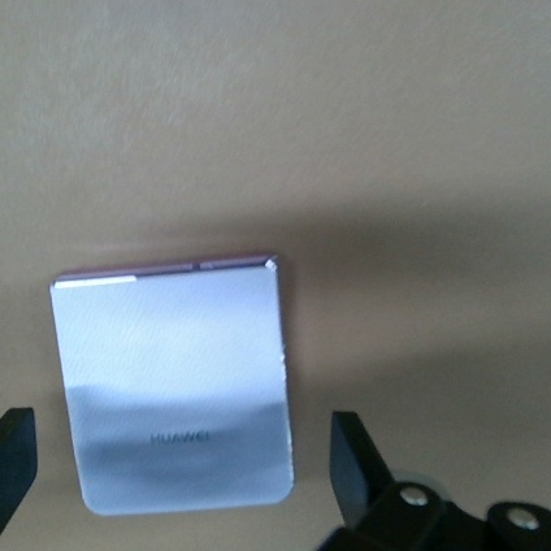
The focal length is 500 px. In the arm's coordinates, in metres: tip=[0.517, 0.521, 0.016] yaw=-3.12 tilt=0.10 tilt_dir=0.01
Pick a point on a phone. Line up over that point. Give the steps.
Phone: at (173, 382)
Going straight down, the gripper lands at: (189, 420)
Error right in the picture ~ -0.005 m
Error up in the picture ~ 0.013 m
Picture right, in the arm's axes = (cos(yaw), sin(yaw)) = (cos(-3.12), sin(-3.12)) = (-1.000, -0.022)
Picture up, in the arm's axes = (-sin(yaw), cos(yaw)) = (0.022, -1.000)
Move = error right * picture right + error up * picture up = -0.005 * (-1.000, -0.022) + 0.013 * (0.022, -1.000) = (0.005, -0.013) m
New position = tip + move = (0.517, 0.521) + (0.005, -0.013) = (0.522, 0.508) m
Length of the move = sqrt(0.005**2 + (-0.013)**2) = 0.014 m
Lined up to begin with (within 0.02 m)? 0.014 < 0.02, so yes
